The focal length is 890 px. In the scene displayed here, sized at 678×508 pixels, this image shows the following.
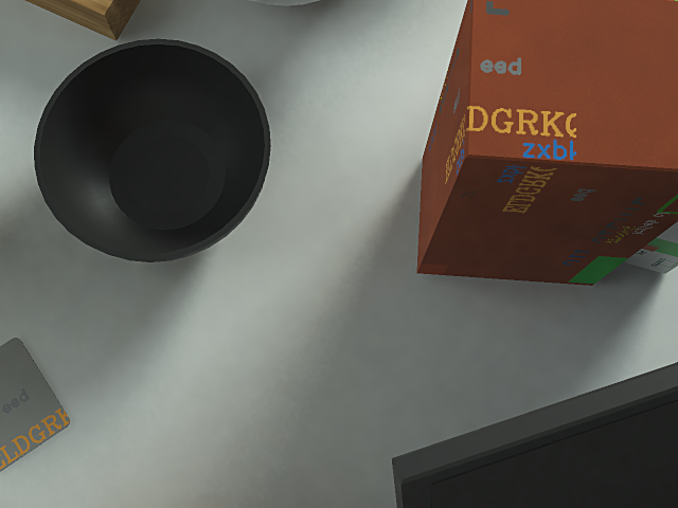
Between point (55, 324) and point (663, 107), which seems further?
point (55, 324)

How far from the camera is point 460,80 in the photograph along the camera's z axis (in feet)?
1.08

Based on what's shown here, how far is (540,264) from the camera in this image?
1.406 ft

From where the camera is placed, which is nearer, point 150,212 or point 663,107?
point 663,107

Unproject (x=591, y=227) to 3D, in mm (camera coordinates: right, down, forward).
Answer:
(103, -11, 365)

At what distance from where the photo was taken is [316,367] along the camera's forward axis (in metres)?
0.45

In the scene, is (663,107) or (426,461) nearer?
(426,461)

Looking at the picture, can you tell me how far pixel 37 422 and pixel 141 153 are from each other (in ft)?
0.49

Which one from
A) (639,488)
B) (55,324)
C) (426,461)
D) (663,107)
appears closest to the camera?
(426,461)

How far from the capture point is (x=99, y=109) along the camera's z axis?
46.5 centimetres

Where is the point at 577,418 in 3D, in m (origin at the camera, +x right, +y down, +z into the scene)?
(0.068, 0.047, 0.252)

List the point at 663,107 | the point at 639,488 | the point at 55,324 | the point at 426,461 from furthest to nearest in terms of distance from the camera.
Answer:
the point at 55,324 → the point at 639,488 → the point at 663,107 → the point at 426,461

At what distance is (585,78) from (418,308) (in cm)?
18.4

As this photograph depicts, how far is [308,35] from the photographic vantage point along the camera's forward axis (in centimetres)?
49.9

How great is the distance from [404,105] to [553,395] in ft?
0.57

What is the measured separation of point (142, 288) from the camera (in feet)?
1.52

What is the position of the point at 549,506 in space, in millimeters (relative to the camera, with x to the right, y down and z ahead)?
(76, 91, 321)

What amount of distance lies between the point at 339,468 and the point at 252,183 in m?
0.15

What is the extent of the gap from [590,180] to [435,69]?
0.20m

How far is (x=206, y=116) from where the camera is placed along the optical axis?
18.73 inches

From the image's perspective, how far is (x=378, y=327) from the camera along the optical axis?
458 millimetres

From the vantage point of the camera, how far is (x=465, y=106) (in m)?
0.31

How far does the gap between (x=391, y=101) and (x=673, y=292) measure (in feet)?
0.59
